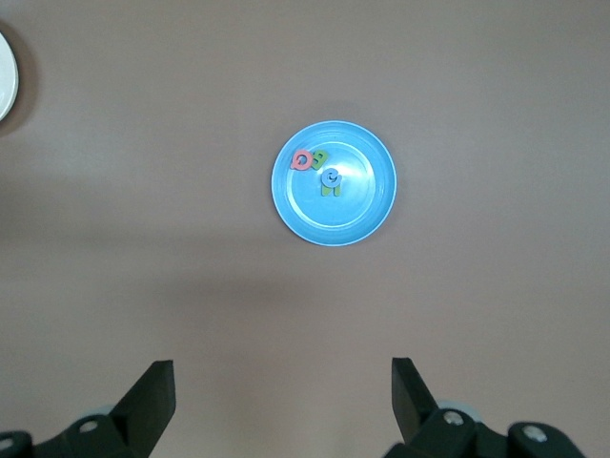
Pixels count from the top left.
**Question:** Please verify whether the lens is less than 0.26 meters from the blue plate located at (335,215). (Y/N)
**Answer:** N

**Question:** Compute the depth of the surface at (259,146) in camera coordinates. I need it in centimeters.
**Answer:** 60.6 centimeters

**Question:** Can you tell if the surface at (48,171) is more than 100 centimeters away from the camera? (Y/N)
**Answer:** N

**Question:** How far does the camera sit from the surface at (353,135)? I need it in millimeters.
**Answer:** 584 millimeters

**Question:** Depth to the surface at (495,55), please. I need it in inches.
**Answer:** 22.8 inches

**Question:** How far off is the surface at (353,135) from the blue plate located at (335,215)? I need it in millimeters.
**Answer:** 129 millimeters

